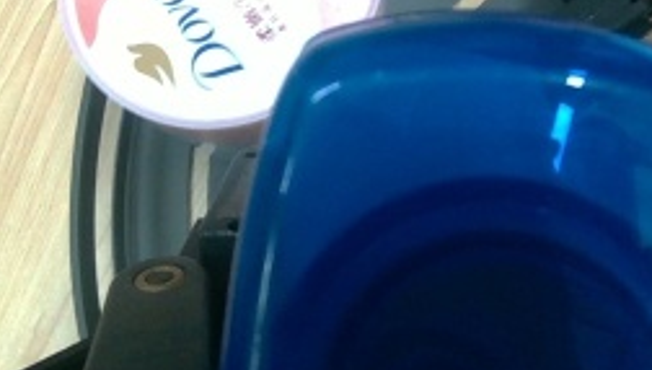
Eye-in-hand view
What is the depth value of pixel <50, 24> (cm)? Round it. 25 cm
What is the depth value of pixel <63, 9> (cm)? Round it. 16 cm
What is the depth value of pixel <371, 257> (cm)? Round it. 7 cm
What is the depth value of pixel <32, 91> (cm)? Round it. 24 cm
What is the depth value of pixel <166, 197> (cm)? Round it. 23 cm
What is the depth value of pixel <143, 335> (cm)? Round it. 7 cm
